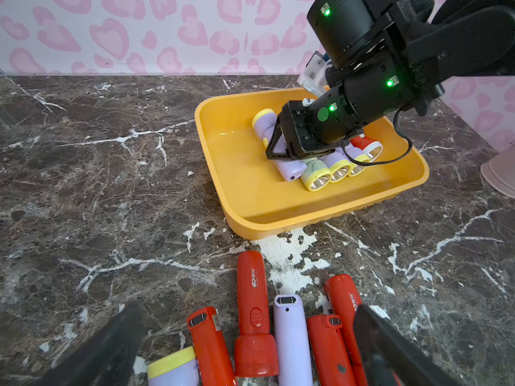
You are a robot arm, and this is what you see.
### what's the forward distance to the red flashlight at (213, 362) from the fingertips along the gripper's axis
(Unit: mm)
Something like 56 millimeters.

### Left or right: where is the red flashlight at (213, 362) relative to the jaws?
Left!

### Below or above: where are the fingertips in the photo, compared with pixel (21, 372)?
The fingertips appear above pixel (21, 372) in the photo.

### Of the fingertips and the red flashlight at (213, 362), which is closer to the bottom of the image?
The red flashlight at (213, 362) is closer to the bottom edge than the fingertips.

